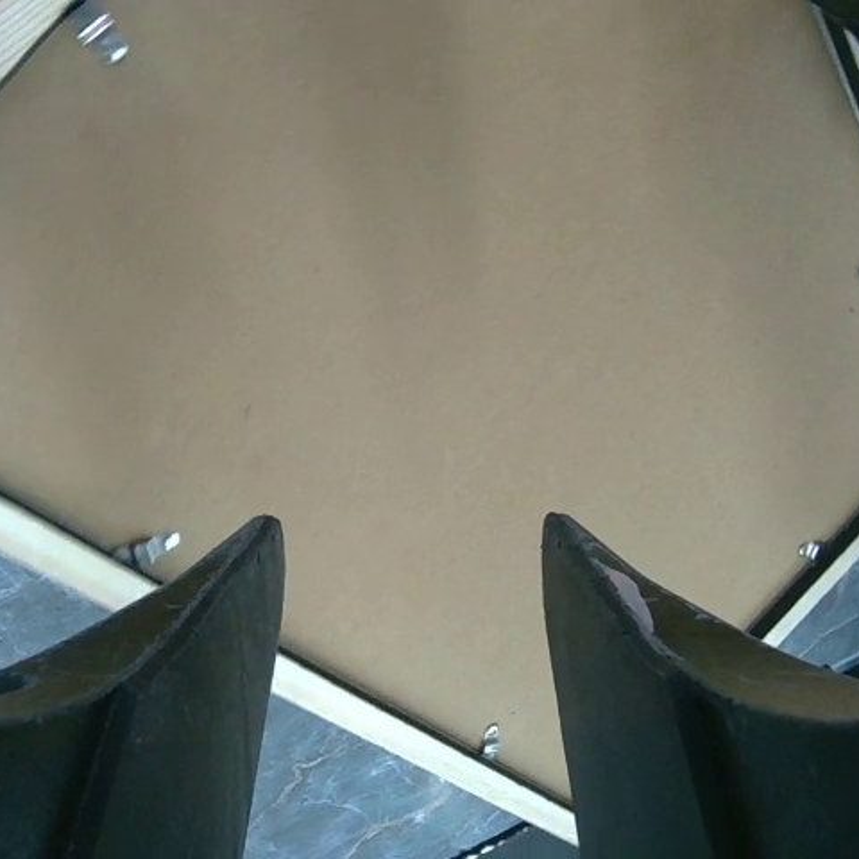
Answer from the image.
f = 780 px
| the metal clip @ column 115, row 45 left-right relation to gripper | left |
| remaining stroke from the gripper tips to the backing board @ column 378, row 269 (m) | 0.129 |
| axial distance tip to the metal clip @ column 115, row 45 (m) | 0.132 |
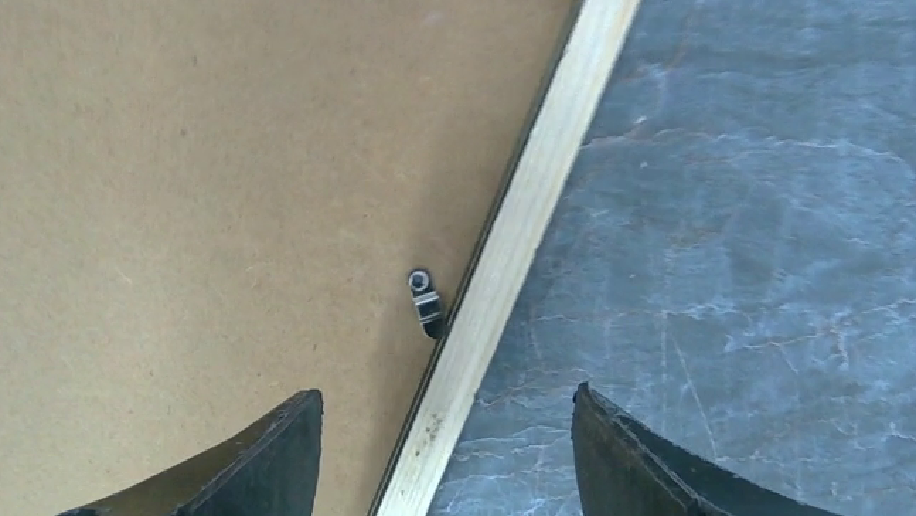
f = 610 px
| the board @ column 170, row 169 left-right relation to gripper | left |
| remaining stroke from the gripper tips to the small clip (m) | 0.045 |
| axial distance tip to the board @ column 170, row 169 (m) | 0.065 |
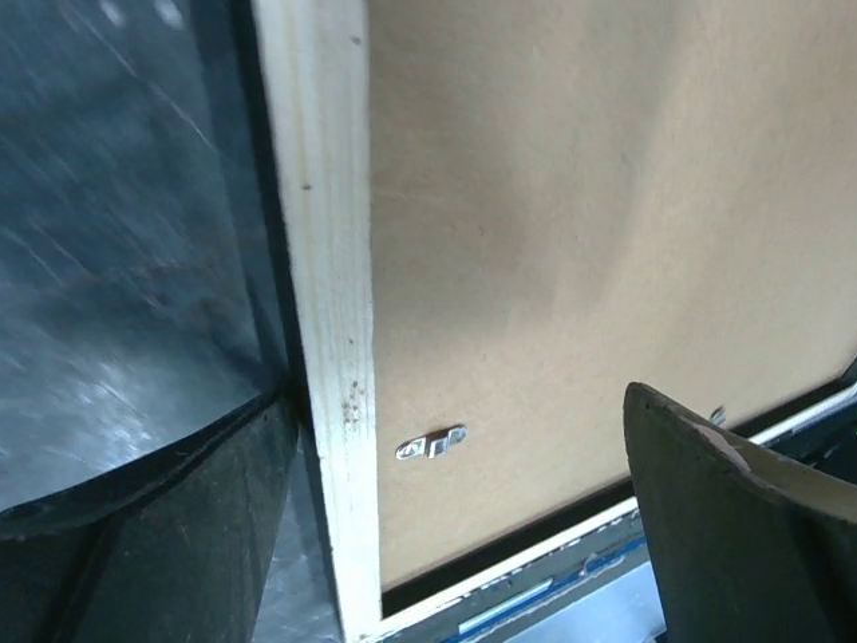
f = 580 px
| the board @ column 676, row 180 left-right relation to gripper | right |
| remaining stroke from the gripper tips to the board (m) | 0.054 |
